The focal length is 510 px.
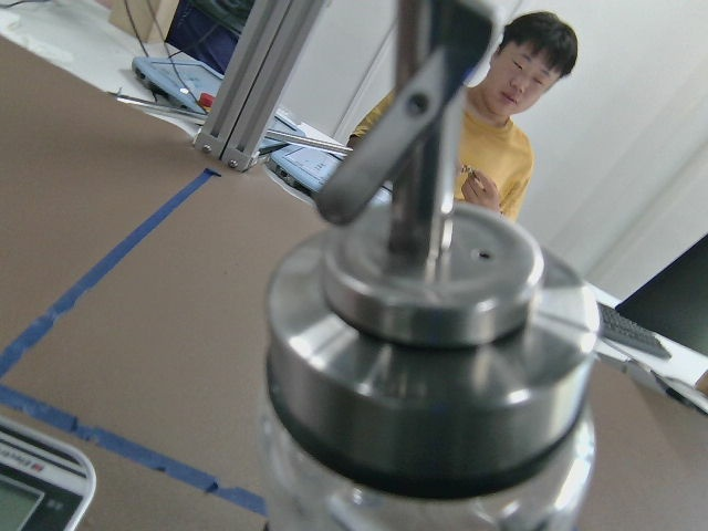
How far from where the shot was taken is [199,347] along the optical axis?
0.33 meters

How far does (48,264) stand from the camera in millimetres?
297

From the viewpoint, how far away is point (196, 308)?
1.164ft

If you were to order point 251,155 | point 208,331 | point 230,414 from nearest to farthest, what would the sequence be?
point 230,414
point 208,331
point 251,155

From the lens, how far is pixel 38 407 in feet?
0.77

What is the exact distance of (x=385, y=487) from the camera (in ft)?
0.42

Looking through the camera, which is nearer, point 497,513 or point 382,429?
point 382,429

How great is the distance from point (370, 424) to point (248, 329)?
265 millimetres

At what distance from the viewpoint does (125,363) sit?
0.29m

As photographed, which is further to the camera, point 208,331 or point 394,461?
point 208,331

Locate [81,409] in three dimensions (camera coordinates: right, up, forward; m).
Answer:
(-0.134, -0.072, 0.249)

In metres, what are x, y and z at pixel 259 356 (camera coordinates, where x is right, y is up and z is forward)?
(-0.068, -0.066, 0.364)

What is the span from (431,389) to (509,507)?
0.195 ft

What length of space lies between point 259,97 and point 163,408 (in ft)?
1.24

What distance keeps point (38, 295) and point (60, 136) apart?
0.17 metres

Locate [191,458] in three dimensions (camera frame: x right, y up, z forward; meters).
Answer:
(-0.087, -0.104, 0.272)

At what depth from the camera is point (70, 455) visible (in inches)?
8.88

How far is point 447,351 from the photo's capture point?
0.431 feet

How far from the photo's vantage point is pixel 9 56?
41.3 cm

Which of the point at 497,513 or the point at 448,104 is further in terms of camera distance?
the point at 497,513

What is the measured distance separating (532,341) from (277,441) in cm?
8.2

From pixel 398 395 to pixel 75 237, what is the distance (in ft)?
0.92

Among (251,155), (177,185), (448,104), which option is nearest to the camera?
(448,104)
